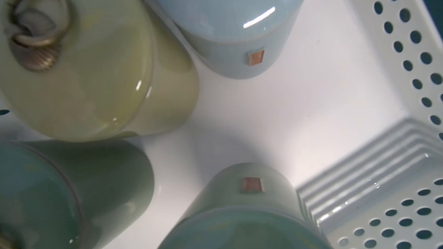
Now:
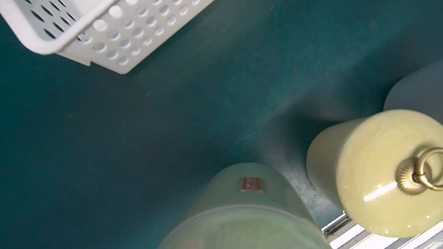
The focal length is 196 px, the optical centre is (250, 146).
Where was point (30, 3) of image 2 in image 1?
out of view
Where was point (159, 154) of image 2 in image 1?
out of view
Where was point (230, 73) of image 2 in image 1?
out of view
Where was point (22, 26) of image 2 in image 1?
out of view
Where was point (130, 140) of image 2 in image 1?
out of view
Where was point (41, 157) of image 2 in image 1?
out of view
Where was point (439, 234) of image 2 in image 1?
out of view
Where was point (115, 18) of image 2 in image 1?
out of view
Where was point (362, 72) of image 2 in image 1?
out of view
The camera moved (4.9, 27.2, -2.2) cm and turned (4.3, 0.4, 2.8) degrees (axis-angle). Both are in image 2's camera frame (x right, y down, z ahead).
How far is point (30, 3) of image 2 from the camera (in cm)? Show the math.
In image 1: out of view, so can't triangulate
Depth by eye: about 14.6 cm
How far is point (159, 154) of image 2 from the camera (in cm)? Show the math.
In image 1: out of view, so can't triangulate
Depth by eye: about 21.6 cm
